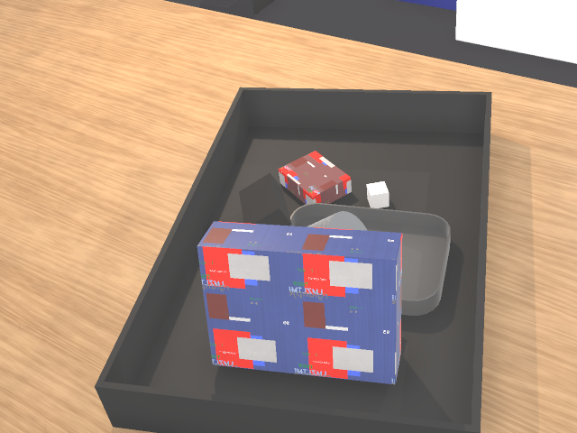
Input: Depth reading at the box at (x=315, y=179)? Say it as you would aloud.
Output: one hundred eleven centimetres
Input: From the camera's point of view, is the cube at (x=378, y=195) or the point at (x=309, y=298) farther away?
Output: the cube at (x=378, y=195)
Input: What margin of depth does the point at (x=27, y=170) have over the point at (x=39, y=419)? Say it as you would aloud.
Output: thirty-nine centimetres
Input: How far away from the viewer does the block at (x=264, y=203) sit? Say it as you would aloud.
Output: one hundred five centimetres
